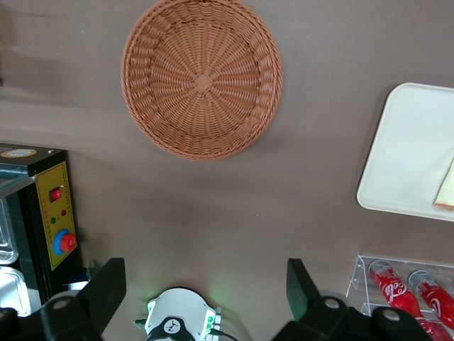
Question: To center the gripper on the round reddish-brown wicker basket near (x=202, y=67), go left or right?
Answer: Left

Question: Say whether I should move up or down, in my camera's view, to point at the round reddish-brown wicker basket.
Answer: Up

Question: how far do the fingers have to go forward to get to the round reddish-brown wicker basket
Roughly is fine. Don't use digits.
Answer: Forty centimetres

